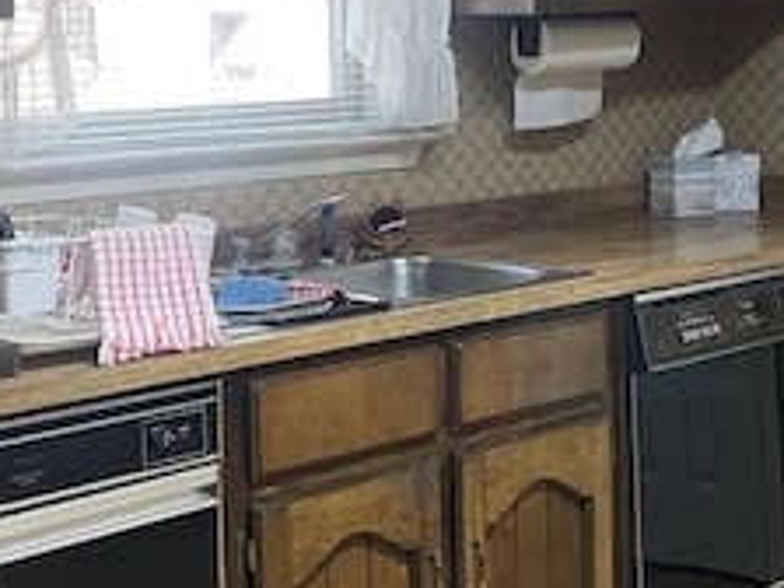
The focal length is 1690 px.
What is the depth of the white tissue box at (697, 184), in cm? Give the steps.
Edge pixels: (647, 191), (761, 180)
Actual size ≈ 26.8 cm
Size in the image = √((761 - 647)² + (191 - 180)²) = 115 px
Distance = focal length · actual size / size in the image = 1690 · 26.8 / 115 = 393.8 cm
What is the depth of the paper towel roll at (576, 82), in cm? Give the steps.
Edge pixels: (509, 55), (640, 55)
Actual size ≈ 28.6 cm
Size in the image = 640 - 509 = 131 px
Distance = focal length · actual size / size in the image = 1690 · 28.6 / 131 = 369.0 cm
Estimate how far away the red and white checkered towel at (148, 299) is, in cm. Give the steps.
Edge pixels: (158, 221), (158, 357)
Actual size ≈ 19.5 cm
Size in the image = 357 - 221 = 136 px
Distance = focal length · actual size / size in the image = 1690 · 19.5 / 136 = 242.3 cm
